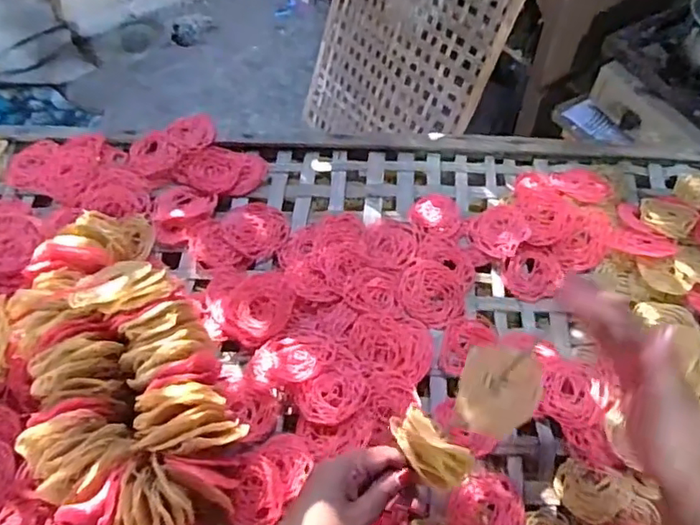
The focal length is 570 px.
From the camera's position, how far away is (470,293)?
59.8 centimetres

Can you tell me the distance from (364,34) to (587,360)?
1.364 meters

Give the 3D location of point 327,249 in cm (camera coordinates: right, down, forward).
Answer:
(-2.1, -1.2, 60.6)

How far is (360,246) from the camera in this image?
0.623 meters

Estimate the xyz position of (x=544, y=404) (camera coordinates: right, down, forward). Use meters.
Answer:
(0.185, 0.135, 0.519)

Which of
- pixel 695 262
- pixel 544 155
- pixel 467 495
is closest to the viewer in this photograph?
pixel 467 495

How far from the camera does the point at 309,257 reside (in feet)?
1.966

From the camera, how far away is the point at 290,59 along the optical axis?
2165 millimetres

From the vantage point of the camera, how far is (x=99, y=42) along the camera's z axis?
2.238m

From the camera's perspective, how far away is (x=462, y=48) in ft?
4.791

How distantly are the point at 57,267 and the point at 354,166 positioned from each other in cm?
34.1

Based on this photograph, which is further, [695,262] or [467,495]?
[695,262]

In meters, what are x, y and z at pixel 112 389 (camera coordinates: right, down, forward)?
(-0.202, 0.111, 0.498)

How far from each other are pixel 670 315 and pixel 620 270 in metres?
0.072

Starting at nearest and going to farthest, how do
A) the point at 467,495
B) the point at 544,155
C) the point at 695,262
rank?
the point at 467,495, the point at 695,262, the point at 544,155

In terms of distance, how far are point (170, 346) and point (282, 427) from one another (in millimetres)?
130

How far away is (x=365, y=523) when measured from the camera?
1.296 ft

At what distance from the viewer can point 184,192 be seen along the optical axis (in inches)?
27.05

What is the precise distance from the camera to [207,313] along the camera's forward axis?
57.6 centimetres

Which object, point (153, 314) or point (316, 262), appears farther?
point (316, 262)

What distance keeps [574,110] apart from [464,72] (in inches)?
11.52

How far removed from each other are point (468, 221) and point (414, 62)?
41.30 inches

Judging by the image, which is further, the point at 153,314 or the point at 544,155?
the point at 544,155
